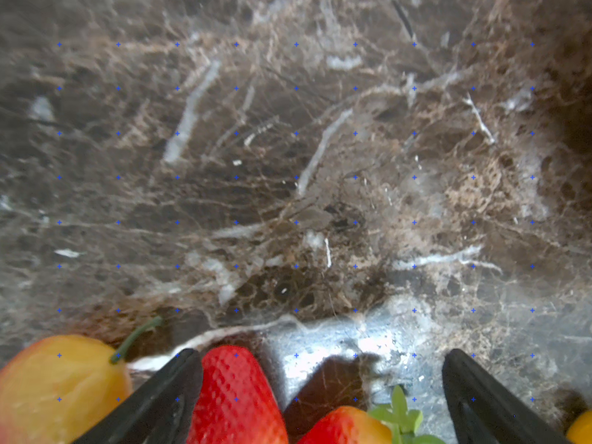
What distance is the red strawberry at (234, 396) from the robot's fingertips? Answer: 3.4 centimetres away.
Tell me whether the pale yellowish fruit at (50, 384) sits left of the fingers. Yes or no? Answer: yes
